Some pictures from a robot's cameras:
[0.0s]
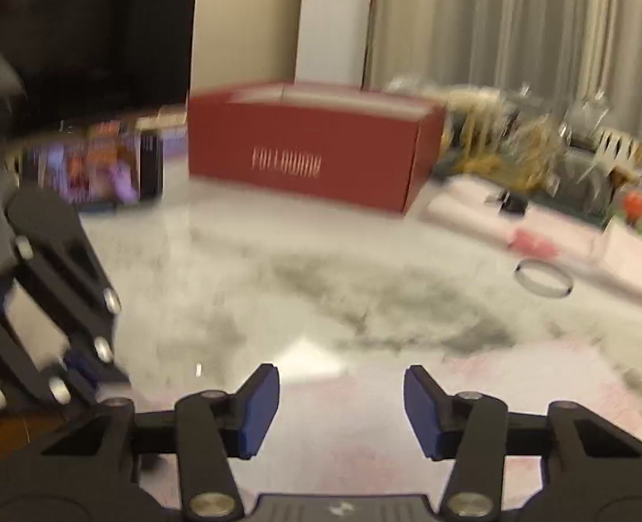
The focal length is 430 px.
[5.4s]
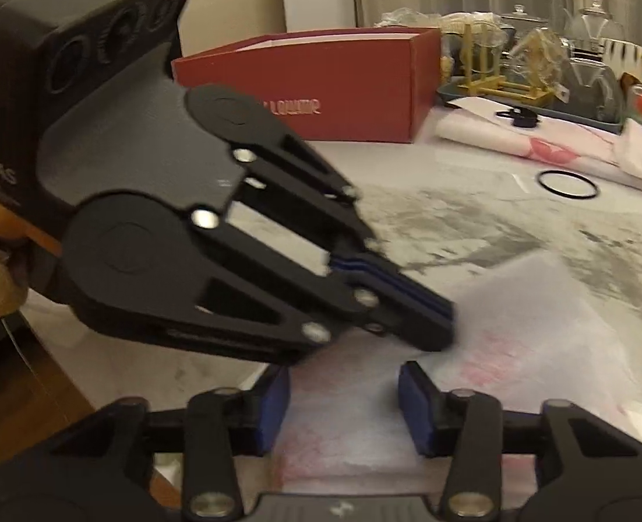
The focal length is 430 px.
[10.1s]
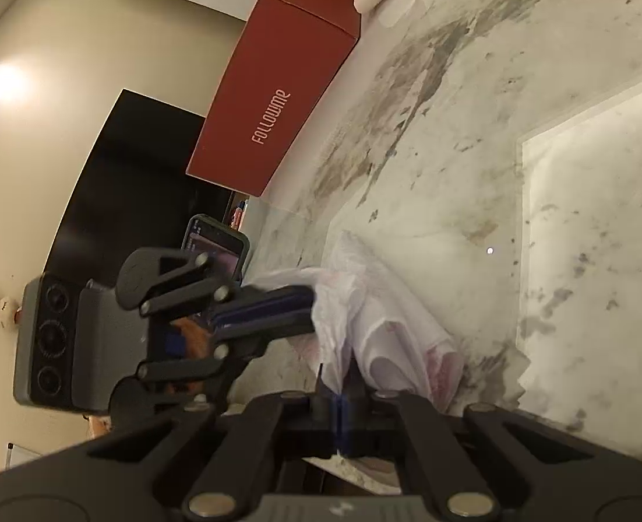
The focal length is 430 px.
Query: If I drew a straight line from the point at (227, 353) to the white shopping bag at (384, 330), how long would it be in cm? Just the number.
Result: 10.2
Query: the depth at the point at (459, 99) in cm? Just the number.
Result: 18.4
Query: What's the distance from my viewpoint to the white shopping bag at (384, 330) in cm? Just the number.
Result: 13.2
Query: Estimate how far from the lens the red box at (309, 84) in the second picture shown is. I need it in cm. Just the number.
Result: 40.6
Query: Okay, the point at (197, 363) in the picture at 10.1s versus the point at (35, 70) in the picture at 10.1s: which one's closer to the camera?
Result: point at (197, 363) in the picture at 10.1s
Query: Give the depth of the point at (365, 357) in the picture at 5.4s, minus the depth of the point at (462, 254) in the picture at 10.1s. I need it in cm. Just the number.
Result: 2.3
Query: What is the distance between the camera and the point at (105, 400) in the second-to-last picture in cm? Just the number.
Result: 17.4
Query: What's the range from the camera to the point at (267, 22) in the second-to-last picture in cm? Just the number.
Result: 219.6
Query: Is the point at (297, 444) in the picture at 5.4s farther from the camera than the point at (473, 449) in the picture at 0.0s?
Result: yep
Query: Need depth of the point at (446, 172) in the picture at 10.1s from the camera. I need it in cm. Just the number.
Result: 17.6
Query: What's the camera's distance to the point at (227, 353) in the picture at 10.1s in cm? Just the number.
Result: 20.7
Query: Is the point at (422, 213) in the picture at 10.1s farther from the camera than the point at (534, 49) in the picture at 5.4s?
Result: nope
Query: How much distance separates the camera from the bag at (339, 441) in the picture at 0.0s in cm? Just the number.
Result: 19.1
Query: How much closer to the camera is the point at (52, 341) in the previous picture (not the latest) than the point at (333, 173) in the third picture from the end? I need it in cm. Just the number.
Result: 22.8
